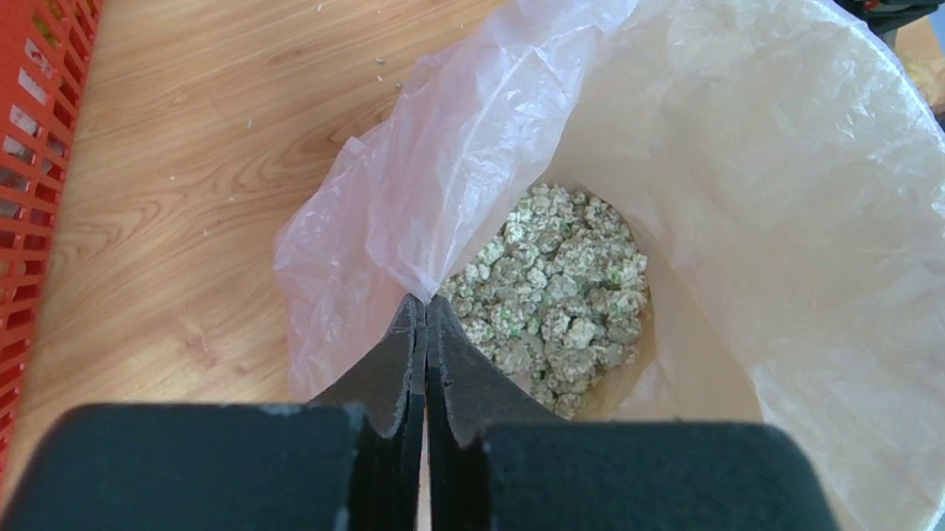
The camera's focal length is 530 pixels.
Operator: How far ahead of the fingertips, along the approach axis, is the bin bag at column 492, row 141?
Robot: 40 millimeters
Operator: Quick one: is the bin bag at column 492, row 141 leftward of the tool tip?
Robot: no
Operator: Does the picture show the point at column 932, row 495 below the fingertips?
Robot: yes
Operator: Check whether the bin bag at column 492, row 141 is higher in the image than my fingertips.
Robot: yes
